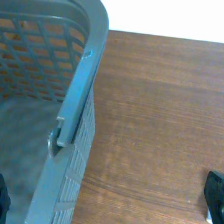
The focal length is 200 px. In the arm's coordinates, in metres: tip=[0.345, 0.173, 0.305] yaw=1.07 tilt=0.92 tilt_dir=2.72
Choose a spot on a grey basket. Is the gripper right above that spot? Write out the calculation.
Grey basket: pixel (76, 112)
Where the gripper would land: (122, 206)
Offset right in the picture ≈ -0.027 m
Offset up in the picture ≈ 0.057 m
Picture right, in the arm's axes = (cos(yaw), sin(yaw)) = (cos(1.07), sin(1.07)) = (0.480, 0.877)
Picture up, in the arm's axes = (-sin(yaw), cos(yaw)) = (-0.877, 0.480)
Move = offset right × picture right + offset up × picture up = -0.027 × (0.480, 0.877) + 0.057 × (-0.877, 0.480) = (-0.063, 0.004) m
New position = tip + move = (0.345, 0.173) + (-0.063, 0.004) = (0.282, 0.177) m
Length of the move = √((-0.063)² + 0.004²) = 0.063 m
Lined up (within 0.02 m)? 0.063 ≥ 0.02, so no
